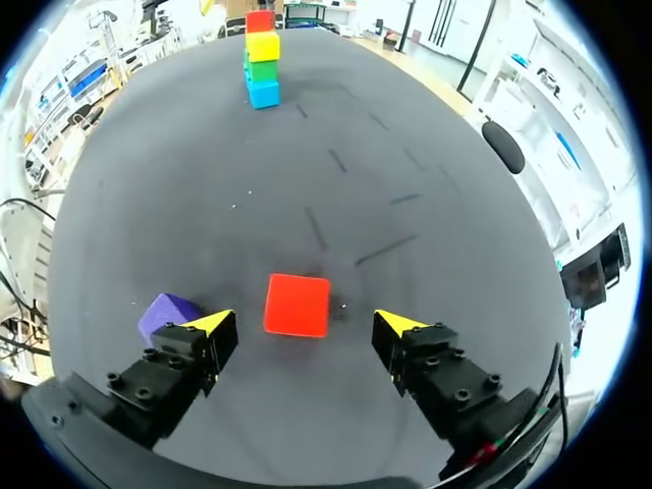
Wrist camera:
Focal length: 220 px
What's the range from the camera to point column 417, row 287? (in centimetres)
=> Roughly 14.0 centimetres from the viewpoint.
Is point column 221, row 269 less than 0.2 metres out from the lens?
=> Yes.
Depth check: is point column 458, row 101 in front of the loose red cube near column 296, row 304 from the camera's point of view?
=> No.
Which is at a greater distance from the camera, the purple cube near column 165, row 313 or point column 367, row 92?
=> Point column 367, row 92 is farther.
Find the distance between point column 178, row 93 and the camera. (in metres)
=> 0.246 metres.
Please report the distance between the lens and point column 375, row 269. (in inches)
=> Looks like 5.7 inches.
